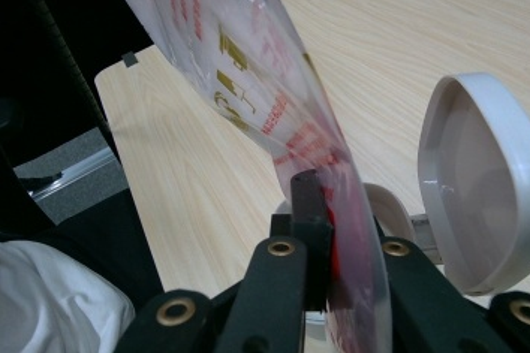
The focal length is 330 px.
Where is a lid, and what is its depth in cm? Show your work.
Location: (491, 189)
Edges: (455, 77), (519, 278)
Span in pixels = √((519 - 455)² + (278 - 77)²) = 211 px
True span ≈ 7.2 cm
Distance from the camera = focal length · true span / span in pixels = 330 · 7.2 / 211 = 11.3 cm
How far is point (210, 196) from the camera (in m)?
0.336
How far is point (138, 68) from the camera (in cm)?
52.1
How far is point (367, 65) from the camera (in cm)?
40.8
